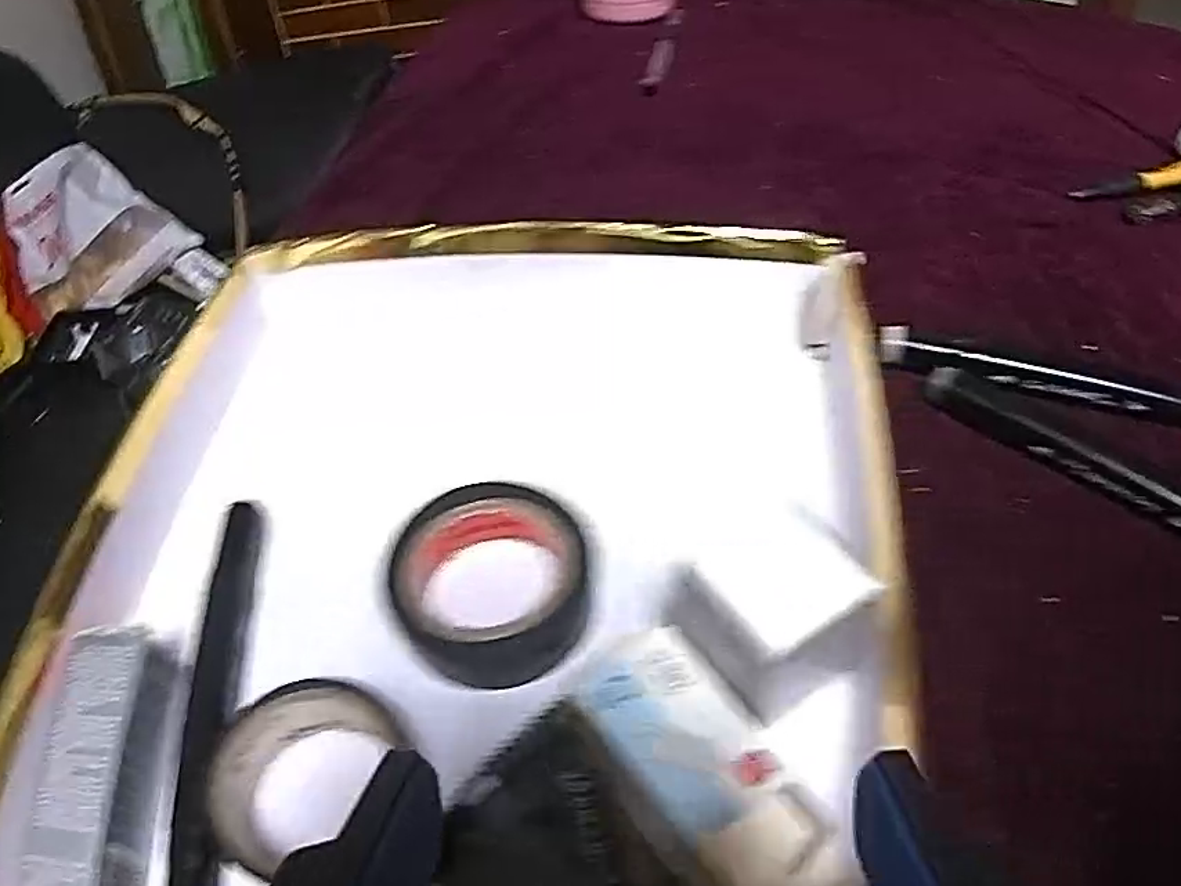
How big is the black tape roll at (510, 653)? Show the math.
Actual size ≈ 5.7 cm
Edges: (387, 586), (588, 586)
Size in the image = 588 - 387 = 201 px
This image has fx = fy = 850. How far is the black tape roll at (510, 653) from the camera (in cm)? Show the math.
Depth = focal length * actual size / size in the image = 850 * 5.7 / 201 = 24.1 cm
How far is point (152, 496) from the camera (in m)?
0.246
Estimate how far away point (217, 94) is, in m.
1.026
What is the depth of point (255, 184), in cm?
95.6
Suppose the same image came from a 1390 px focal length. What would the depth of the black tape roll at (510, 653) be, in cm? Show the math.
Depth = focal length * actual size / size in the image = 1390 * 5.7 / 201 = 39.4 cm
